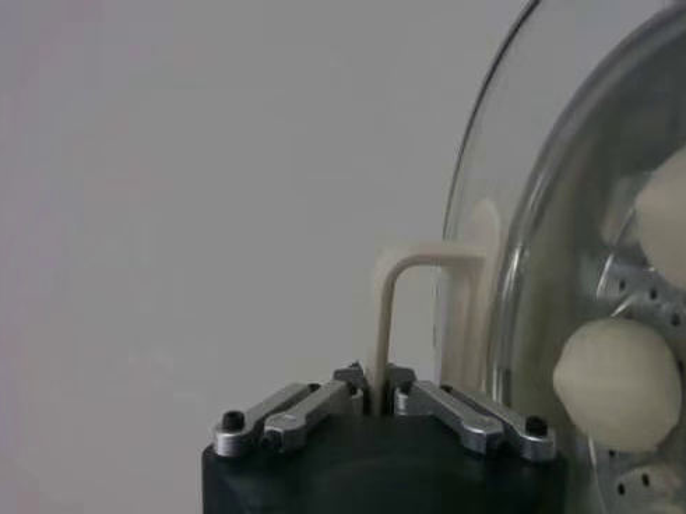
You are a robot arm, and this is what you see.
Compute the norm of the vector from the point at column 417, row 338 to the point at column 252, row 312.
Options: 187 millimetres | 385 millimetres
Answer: 187 millimetres
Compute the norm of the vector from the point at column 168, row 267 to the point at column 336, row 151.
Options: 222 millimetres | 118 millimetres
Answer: 222 millimetres
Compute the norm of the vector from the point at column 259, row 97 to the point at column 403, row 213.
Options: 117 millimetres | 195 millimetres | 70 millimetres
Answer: 195 millimetres
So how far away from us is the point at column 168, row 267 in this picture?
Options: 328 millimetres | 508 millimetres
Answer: 508 millimetres
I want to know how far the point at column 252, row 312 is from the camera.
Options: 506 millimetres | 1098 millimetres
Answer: 506 millimetres
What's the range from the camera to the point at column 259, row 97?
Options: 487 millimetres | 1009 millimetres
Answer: 487 millimetres
